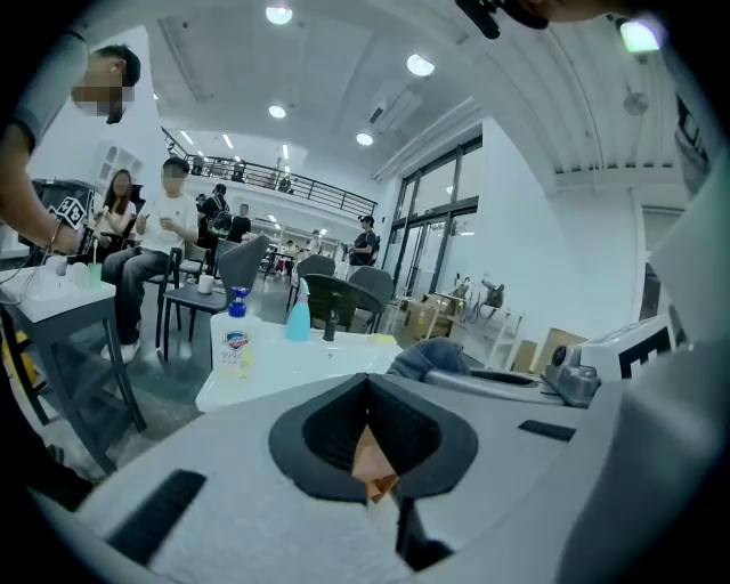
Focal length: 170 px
| the cloth seen at (428, 359) depth (from camera) (m) | 0.14 |
| lens-to-pixel (275, 350) distance (m) | 0.45 |
| distance the cloth seen at (428, 359) to pixel (305, 272) (m) | 1.72 |
| pixel (386, 245) camera depth (m) | 5.57 |
| more distant: pixel (380, 380) or pixel (432, 268) | pixel (432, 268) |
| pixel (305, 272) depth (from camera) (m) | 1.71 |
